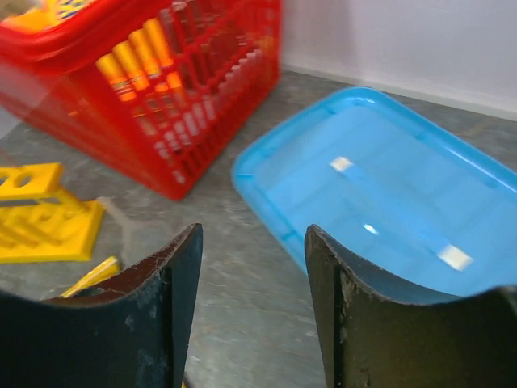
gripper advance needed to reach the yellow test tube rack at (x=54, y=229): 134 millimetres.
